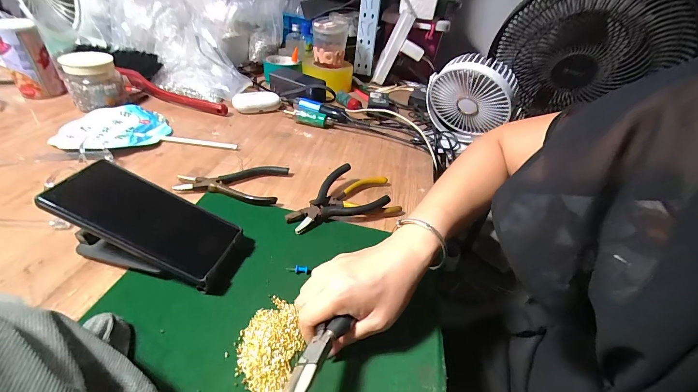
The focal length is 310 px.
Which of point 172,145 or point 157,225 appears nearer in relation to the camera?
point 157,225

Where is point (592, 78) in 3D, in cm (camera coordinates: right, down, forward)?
(56.6, -27.2, 71.0)

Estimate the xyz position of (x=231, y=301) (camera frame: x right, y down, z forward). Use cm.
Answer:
(-11.1, 10.0, 28.9)

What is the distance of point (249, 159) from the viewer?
18.92 inches

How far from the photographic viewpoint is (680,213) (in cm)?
20.6

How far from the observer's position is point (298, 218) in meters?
0.382

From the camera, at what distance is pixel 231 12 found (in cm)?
72.5

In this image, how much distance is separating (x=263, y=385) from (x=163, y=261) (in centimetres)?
14.2

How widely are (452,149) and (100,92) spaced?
24.87 inches

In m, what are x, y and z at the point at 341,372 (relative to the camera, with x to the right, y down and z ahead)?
(-0.006, 0.148, 0.254)

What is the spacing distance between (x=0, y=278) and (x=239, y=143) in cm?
32.0

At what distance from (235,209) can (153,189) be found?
9.2 centimetres

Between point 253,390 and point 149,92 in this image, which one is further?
point 149,92

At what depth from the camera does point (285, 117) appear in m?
0.605

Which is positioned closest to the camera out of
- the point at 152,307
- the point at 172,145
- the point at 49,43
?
the point at 152,307

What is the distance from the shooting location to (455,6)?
0.898 m

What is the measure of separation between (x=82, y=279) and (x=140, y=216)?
0.079m

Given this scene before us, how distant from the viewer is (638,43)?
661 millimetres

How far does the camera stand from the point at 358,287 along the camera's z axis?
236mm

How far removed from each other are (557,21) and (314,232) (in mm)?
721

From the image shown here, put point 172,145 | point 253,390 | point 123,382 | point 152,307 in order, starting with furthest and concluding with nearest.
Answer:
point 172,145 → point 152,307 → point 253,390 → point 123,382

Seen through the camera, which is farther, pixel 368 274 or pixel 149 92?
pixel 149 92

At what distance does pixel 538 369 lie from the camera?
0.337 metres
